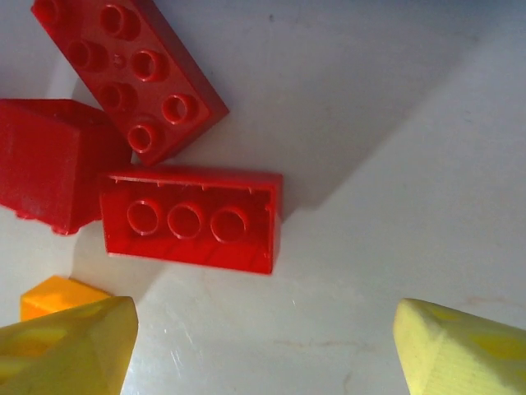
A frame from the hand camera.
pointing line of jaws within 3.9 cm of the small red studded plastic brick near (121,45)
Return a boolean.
False

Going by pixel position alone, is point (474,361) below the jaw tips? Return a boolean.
True.

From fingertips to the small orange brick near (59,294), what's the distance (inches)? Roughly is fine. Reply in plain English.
The Euclidean distance from the gripper fingertips to the small orange brick near (59,294) is 4 in.

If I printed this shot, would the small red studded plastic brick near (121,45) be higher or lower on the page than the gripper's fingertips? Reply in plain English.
The small red studded plastic brick near (121,45) is higher in the shot.

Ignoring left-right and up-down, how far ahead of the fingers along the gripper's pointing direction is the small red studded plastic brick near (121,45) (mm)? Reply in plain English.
Ignoring sideways offset, the small red studded plastic brick near (121,45) is ahead of the fingertips along the gripper's pointing direction by 44 mm.

